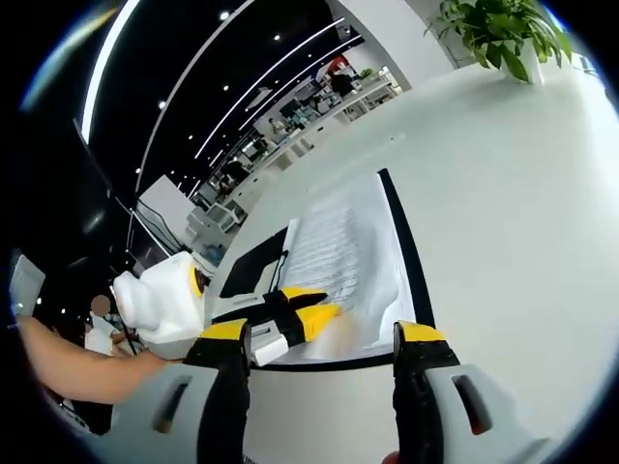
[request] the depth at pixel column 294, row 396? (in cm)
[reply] 15.9
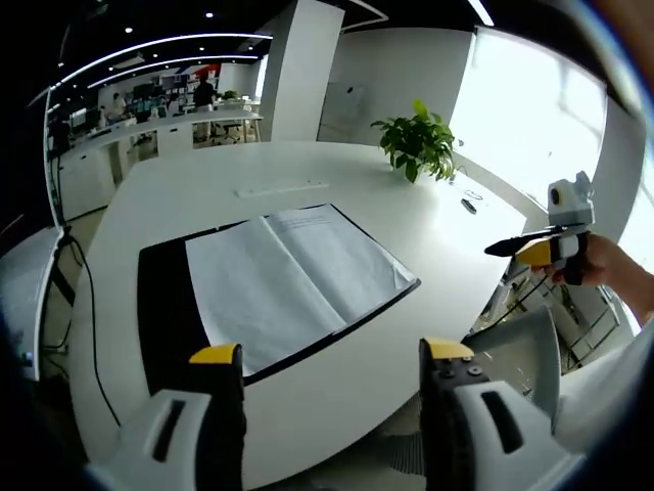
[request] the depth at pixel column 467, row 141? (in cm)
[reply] 185.1
